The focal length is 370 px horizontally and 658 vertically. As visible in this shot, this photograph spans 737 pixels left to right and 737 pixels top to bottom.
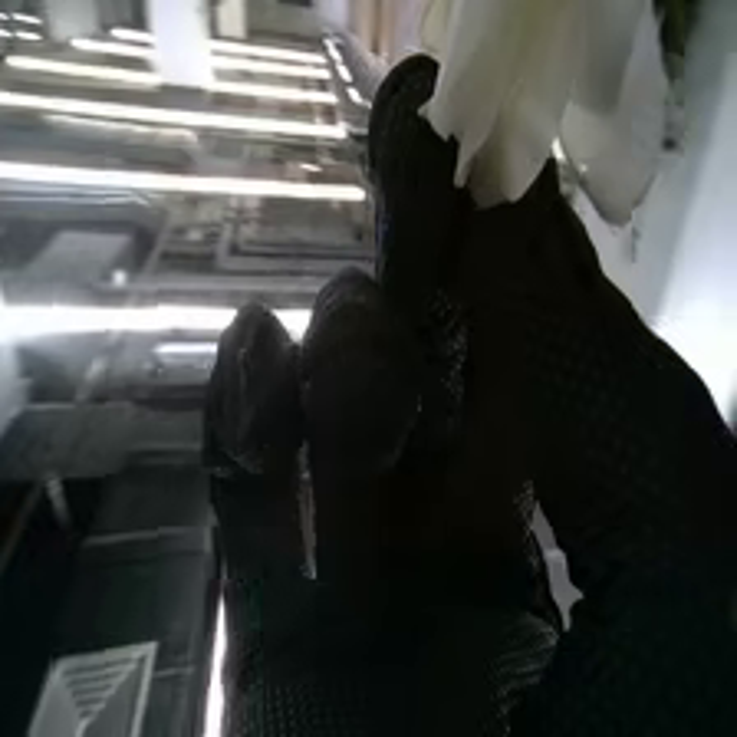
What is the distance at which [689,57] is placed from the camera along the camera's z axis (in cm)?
184.0

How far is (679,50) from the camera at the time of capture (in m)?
1.869

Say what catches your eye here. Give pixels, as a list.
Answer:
- white-petalled flower (534, 90)
